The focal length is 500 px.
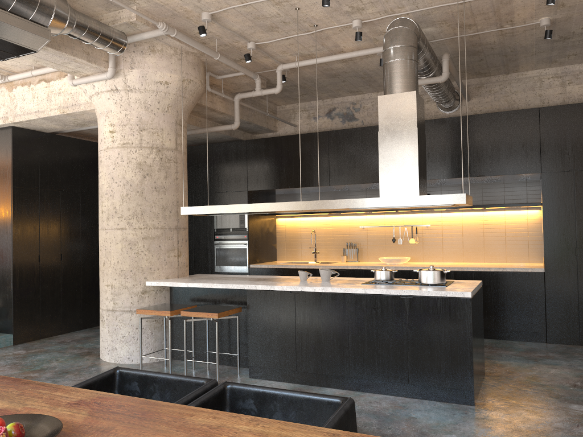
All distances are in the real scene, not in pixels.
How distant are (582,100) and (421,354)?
197 inches

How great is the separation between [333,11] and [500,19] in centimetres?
189

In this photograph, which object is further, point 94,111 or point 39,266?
point 39,266

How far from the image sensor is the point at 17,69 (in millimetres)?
6563

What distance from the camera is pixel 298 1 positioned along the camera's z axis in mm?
5082

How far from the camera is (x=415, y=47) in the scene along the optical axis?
4.88 m

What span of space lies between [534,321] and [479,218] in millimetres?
1842

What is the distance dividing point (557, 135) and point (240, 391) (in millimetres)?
5669

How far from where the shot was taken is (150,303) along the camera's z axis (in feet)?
19.2

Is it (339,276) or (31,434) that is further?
(339,276)

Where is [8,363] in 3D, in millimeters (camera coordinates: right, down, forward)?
(-3325, 1704, 5938)

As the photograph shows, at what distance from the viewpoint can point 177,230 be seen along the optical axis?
6.12 meters

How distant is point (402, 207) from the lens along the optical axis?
15.7ft

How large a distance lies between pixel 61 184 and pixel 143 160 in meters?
2.52

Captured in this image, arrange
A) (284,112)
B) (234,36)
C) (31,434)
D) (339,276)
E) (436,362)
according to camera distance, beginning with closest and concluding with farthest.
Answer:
(31,434), (436,362), (234,36), (339,276), (284,112)

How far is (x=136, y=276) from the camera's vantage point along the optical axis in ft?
19.1

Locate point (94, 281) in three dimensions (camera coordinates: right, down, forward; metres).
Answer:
(-3.19, 1.03, 8.20)

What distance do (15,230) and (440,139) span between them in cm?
602

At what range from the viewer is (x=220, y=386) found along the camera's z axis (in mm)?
2481

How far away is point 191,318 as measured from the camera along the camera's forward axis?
231 inches

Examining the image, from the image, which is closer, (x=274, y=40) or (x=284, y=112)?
(x=274, y=40)

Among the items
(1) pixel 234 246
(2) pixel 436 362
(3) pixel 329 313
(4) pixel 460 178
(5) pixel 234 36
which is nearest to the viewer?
(2) pixel 436 362

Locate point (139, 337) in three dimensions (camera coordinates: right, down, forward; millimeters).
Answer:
(-1599, 1257, 5320)
